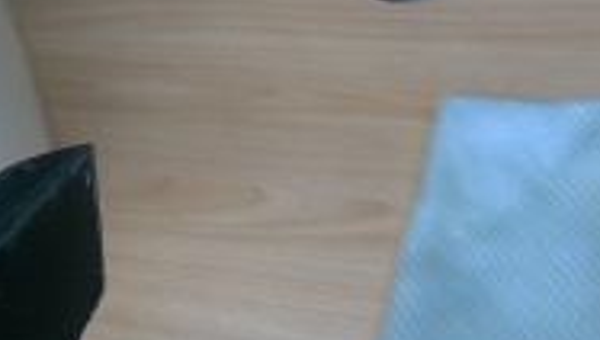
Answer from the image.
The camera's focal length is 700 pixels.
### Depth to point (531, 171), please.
24.7 cm.

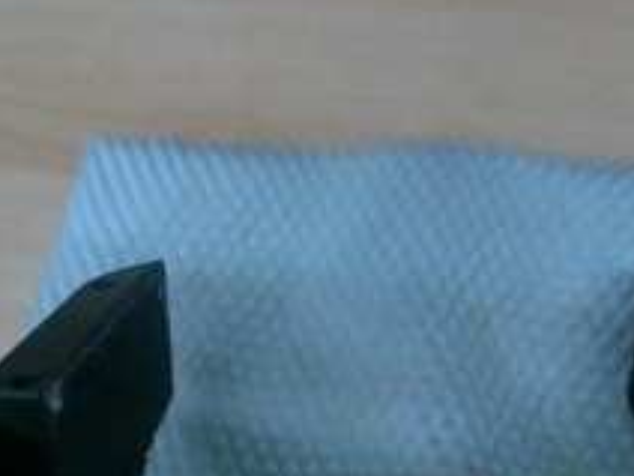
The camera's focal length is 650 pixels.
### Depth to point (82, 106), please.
14.8 cm.

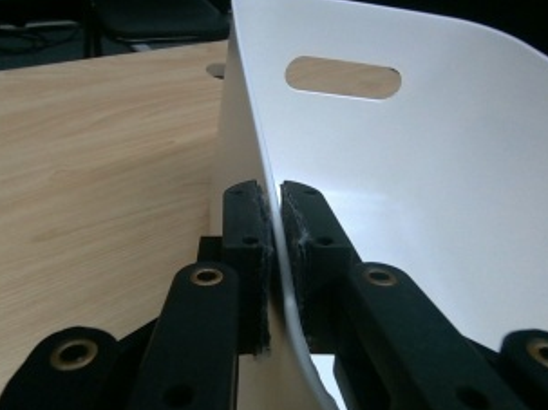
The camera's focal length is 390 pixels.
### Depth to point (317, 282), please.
7.9 cm.

